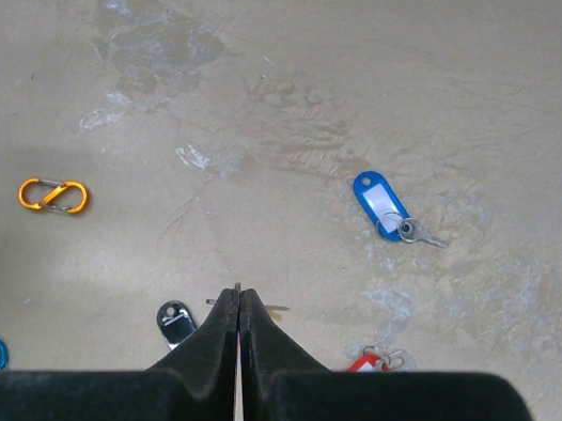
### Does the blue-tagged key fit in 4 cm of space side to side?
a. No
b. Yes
b

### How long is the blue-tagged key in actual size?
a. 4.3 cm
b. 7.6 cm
a

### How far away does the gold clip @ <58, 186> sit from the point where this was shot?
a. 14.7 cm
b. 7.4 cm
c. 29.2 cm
c

